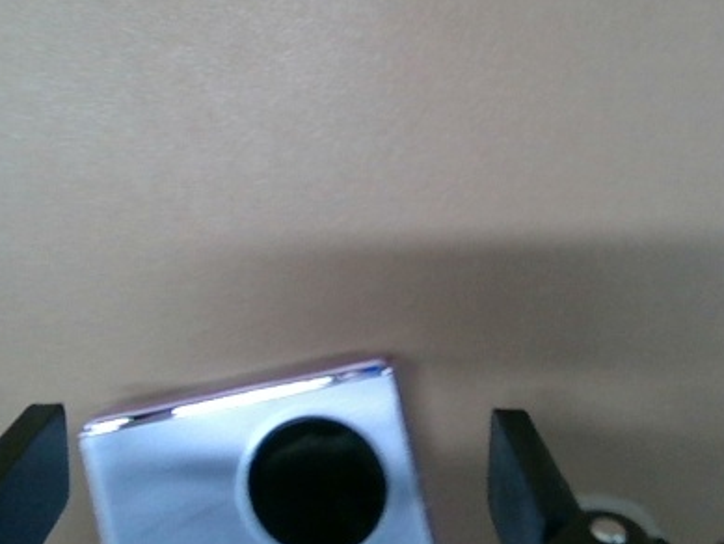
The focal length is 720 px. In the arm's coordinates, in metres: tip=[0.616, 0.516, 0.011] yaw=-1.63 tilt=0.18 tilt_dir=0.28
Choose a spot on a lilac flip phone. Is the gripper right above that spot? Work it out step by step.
Lilac flip phone: at (261, 498)
Where the gripper would land: (285, 425)
Offset right in the picture: about -0.005 m
Offset up in the picture: about -0.016 m
Picture right, in the arm's axes = (cos(yaw), sin(yaw)) = (cos(-1.63), sin(-1.63)) = (-0.059, -0.998)
Picture up, in the arm's axes = (-sin(yaw), cos(yaw)) = (0.998, -0.059)
Move = offset right * picture right + offset up * picture up = -0.005 * (-0.059, -0.998) + (-0.016) * (0.998, -0.059) = (-0.016, 0.006) m
Target = tip + move = (0.616, 0.516) + (-0.016, 0.006) = (0.600, 0.522) m
Distance to move = sqrt((-0.016)^2 + 0.006^2) = 0.017 m
Lined up (within 0.02 m)? 0.017 < 0.02, so yes
